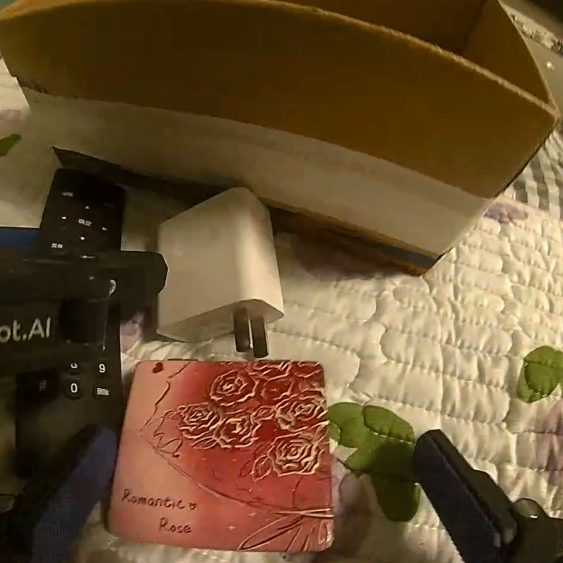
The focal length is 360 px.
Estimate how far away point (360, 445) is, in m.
0.112
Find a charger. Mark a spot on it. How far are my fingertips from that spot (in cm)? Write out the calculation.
Where the fingertips would meet: at (269, 424), depth ≈ 12.9 cm
Charger: at (217, 265), depth ≈ 12.0 cm
Forward = object depth - fingertip depth = 12.0 - 12.9 = -0.9 cm
Right of the fingertips ≈ -1.7 cm
Down from the fingertips ≈ -5.6 cm
Distance = √(forward² + right² + down²) = √((-0.9)² + (-1.7)² + (-5.6)²) = 5.9 cm
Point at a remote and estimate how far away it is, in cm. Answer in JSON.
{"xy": [80, 213], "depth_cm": 14.2}
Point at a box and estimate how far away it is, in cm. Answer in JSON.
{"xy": [279, 90], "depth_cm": 8.9}
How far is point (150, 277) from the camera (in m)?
0.119
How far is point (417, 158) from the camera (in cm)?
9.6
